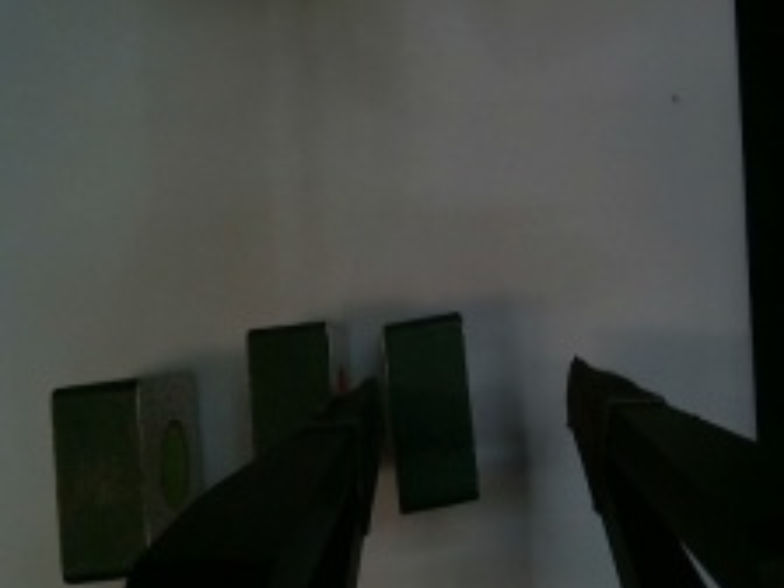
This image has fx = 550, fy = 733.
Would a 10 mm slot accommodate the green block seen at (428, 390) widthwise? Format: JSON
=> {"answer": false}
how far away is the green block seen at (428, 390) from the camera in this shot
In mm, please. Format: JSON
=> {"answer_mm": 145}
